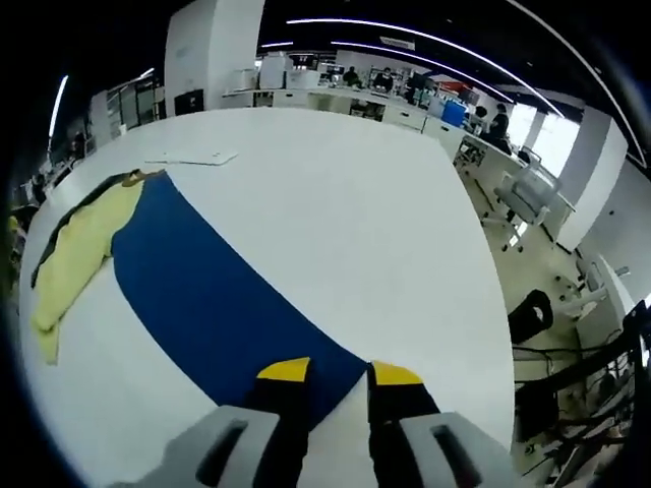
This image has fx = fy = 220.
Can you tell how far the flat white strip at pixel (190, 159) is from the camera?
~0.328 meters
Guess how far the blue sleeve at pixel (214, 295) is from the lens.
~0.153 meters
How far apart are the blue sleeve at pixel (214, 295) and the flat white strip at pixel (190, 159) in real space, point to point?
~0.355 meters
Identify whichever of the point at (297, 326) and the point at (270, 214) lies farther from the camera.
the point at (270, 214)
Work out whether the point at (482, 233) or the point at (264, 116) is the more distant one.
the point at (264, 116)
